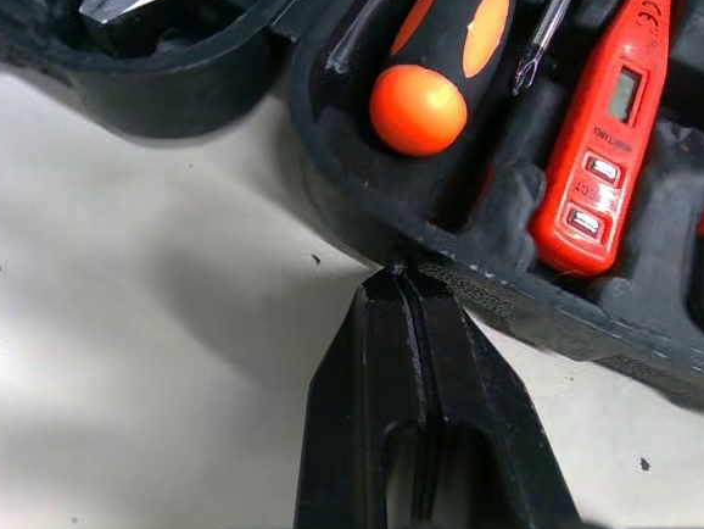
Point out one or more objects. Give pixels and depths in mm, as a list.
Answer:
- slim orange tester (609, 124): 105 mm

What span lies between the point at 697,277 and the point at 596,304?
0.081 feet

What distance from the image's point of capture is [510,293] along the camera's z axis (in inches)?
3.46

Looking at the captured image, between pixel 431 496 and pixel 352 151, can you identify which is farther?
pixel 352 151

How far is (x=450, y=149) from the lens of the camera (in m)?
0.113

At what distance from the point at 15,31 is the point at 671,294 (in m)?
0.139

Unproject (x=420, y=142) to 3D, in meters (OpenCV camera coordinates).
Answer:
(0.015, -0.027, 0.105)

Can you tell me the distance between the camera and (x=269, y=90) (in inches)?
4.61

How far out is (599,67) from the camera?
11.0 cm

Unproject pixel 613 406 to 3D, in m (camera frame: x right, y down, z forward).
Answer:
(0.057, 0.031, 0.105)

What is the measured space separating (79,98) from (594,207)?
11.6 centimetres

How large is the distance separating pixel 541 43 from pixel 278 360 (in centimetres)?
9.4

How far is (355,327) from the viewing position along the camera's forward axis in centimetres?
7.8

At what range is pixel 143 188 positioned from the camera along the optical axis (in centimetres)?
10.8

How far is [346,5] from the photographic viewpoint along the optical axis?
0.334 ft

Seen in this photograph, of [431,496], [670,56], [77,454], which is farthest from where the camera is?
[670,56]

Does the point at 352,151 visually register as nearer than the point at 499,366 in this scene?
No

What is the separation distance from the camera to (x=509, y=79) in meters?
0.121
